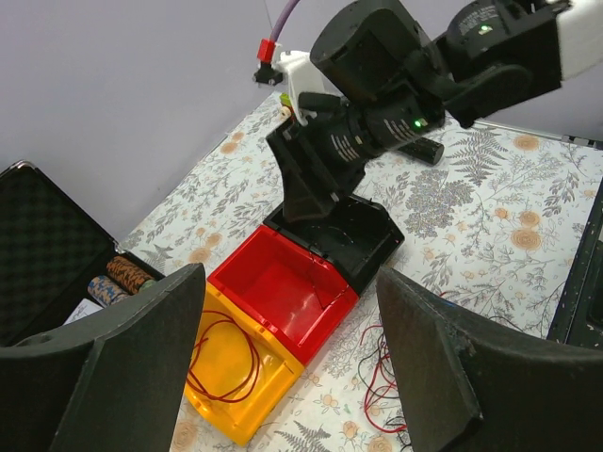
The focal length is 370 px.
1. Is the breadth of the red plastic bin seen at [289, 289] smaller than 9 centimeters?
no
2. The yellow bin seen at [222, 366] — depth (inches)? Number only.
20.9
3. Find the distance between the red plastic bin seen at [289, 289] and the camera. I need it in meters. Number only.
0.583
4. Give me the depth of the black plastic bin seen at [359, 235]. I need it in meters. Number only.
0.614
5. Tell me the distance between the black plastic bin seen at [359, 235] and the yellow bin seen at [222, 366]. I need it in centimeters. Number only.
29.4
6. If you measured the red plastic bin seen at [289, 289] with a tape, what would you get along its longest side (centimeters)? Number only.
18.1
